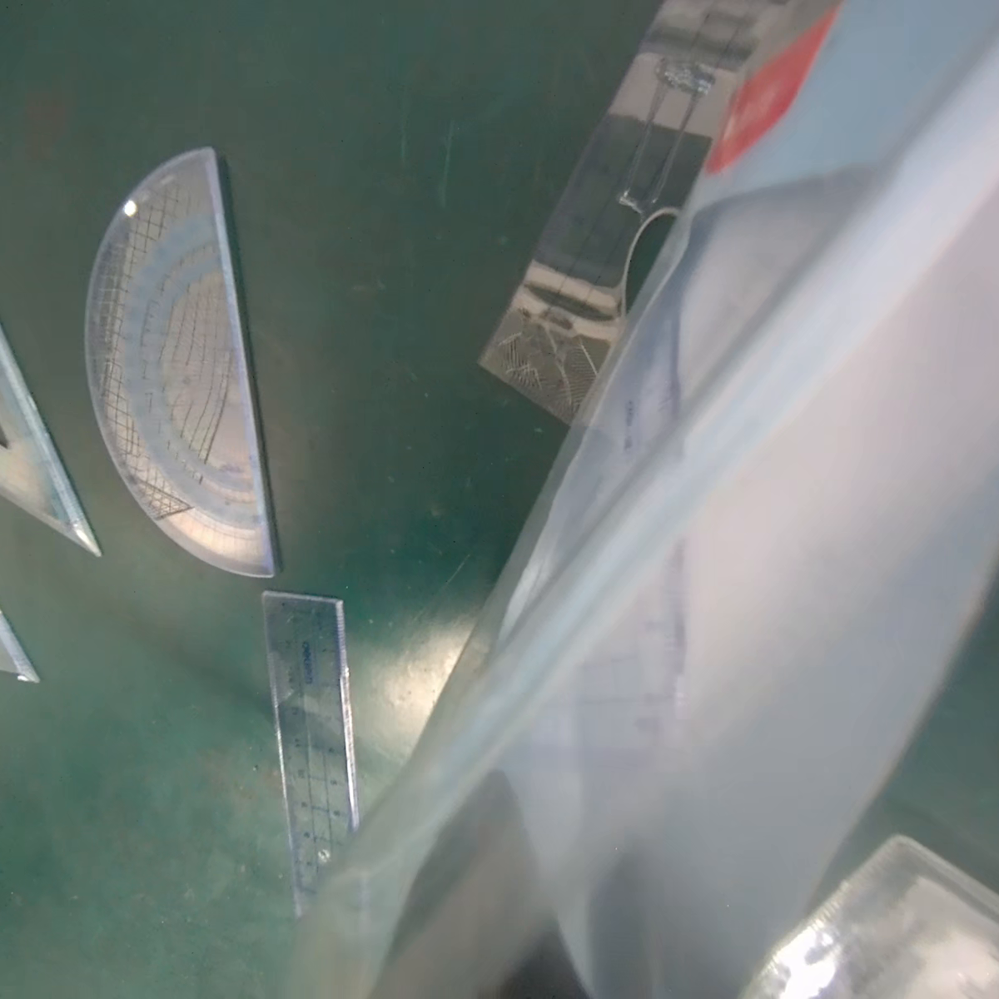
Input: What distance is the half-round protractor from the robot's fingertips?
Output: 0.141 m from the fingertips.
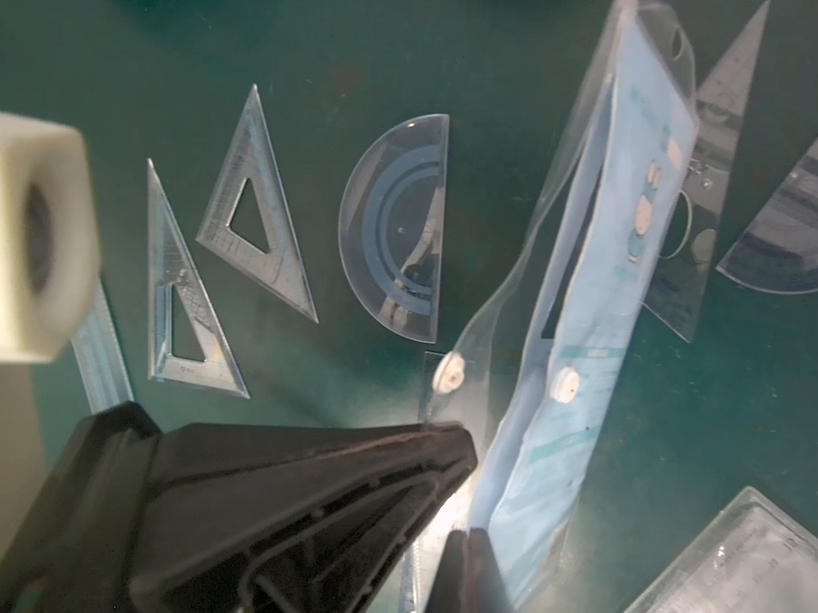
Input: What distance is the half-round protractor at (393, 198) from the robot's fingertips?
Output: 0.161 m from the fingertips.
